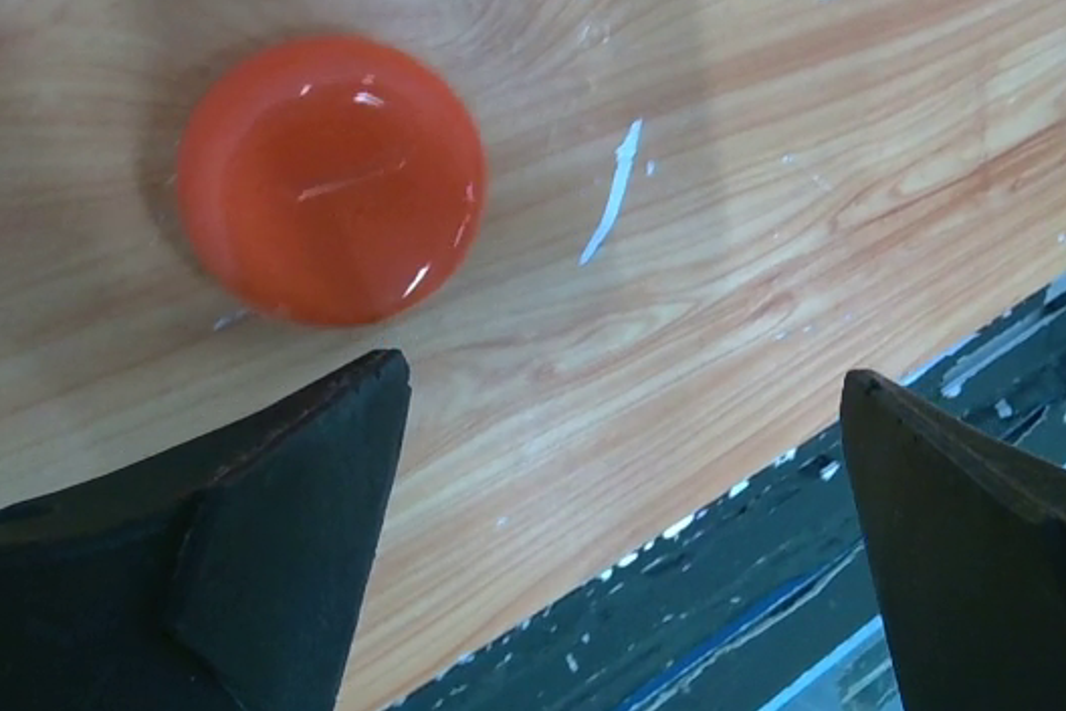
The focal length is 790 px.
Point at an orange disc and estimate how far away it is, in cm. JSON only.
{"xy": [334, 174], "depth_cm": 12.6}
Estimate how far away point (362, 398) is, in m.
0.13
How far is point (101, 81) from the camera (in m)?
0.12
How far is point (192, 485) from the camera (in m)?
0.09
